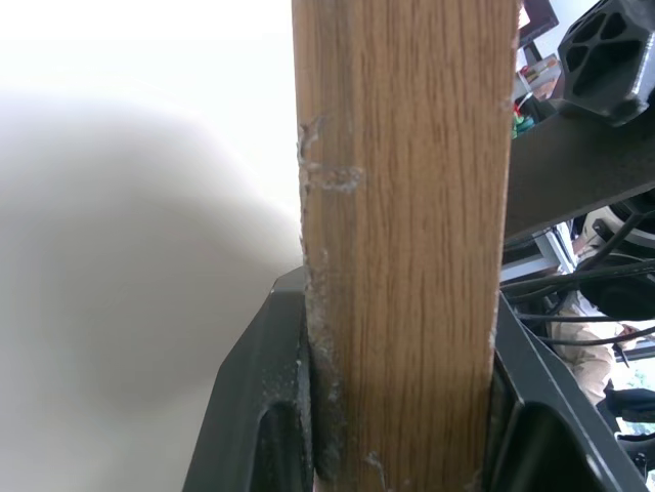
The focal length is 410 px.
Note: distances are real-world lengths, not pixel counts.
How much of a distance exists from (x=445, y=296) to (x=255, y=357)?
29 mm

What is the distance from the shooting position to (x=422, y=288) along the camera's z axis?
0.058 metres

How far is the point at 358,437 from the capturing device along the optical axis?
0.062 meters

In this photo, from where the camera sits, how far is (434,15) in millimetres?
53

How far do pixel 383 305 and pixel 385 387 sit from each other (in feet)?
0.041

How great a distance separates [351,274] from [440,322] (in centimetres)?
1.5

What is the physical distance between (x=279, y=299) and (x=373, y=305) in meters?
0.021

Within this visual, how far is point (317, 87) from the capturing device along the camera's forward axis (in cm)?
5.5

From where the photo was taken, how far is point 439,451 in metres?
0.061

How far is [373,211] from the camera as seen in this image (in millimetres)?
56

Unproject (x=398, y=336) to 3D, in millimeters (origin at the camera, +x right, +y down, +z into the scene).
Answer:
(10, 13, 58)

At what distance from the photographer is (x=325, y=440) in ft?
0.207

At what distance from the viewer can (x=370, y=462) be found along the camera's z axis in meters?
0.062

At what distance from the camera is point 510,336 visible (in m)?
0.066

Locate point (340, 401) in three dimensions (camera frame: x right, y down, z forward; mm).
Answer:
(2, 23, 61)

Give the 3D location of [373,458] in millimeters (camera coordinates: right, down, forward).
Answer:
(7, 33, 62)

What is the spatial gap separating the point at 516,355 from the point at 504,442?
1.3 cm
